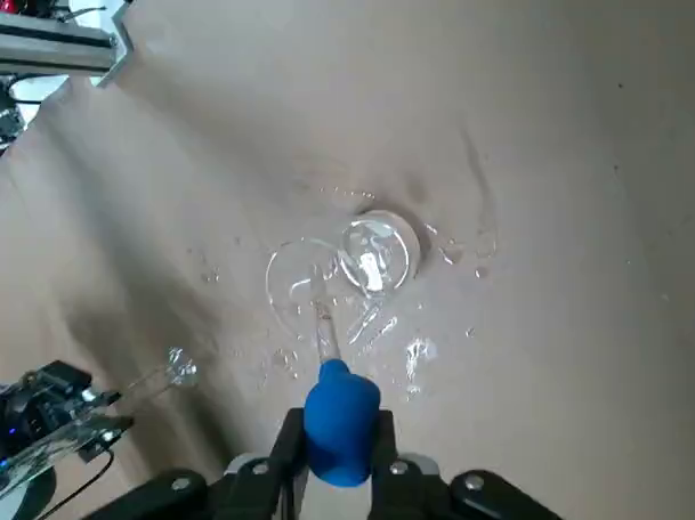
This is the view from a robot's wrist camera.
[request] Can you tell me how I should move the hand, sideways, vertically and forward or back, to get to the pipette?
[reply] right: 0 centimeters, up: 1 centimeter, back: 2 centimeters
